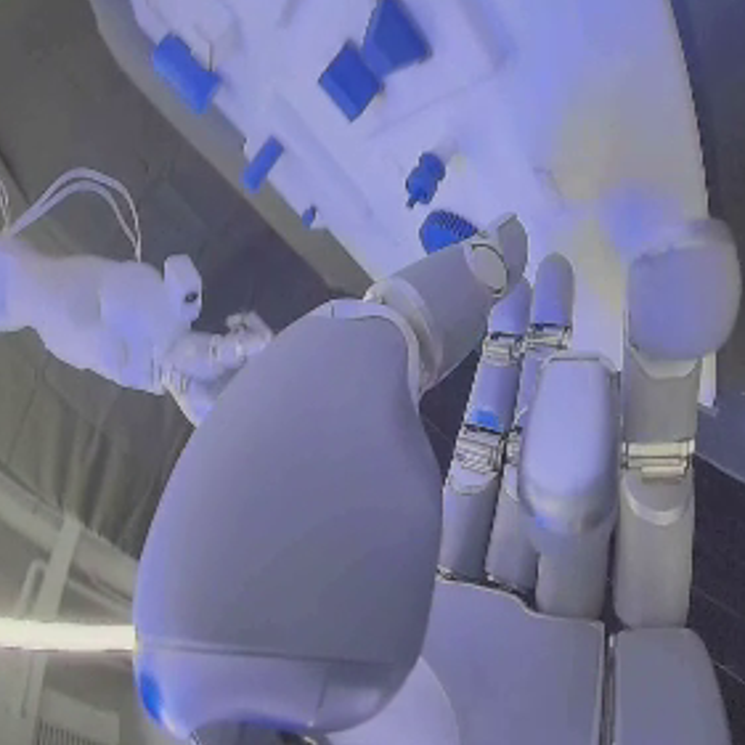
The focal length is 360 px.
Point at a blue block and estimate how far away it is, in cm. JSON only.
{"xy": [348, 78], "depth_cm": 12.8}
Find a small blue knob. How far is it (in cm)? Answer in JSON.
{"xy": [176, 64], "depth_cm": 22.3}
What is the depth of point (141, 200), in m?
0.93
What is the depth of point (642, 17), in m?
0.06
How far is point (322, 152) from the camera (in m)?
0.23
